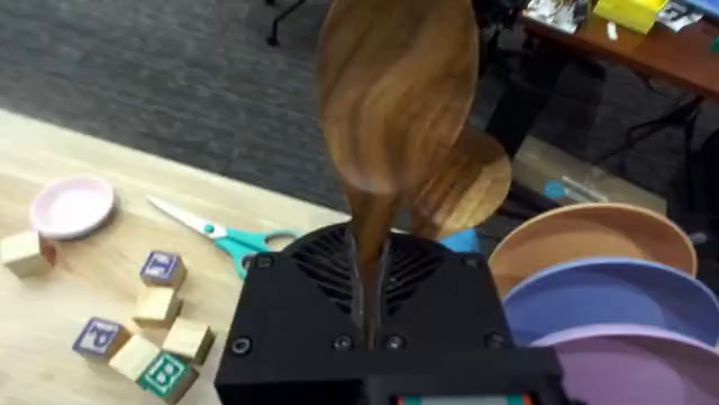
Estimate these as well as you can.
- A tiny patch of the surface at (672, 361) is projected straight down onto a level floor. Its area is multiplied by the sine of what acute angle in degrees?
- 17°.
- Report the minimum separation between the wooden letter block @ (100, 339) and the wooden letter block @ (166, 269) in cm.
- 4.5 centimetres.
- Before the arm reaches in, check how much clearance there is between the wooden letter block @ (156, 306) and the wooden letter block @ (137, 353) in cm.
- 1.5 centimetres.
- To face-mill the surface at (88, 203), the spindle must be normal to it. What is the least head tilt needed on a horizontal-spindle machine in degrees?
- 82°.
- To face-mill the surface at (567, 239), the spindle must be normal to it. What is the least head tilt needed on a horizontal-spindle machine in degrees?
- 27°.
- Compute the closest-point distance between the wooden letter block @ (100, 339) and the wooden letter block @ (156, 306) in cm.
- 0.9 centimetres.
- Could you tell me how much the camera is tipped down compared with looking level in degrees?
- 51°.
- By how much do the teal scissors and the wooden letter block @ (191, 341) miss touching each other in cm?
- 6.8 centimetres.
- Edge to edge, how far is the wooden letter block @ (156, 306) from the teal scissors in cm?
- 5.9 centimetres.
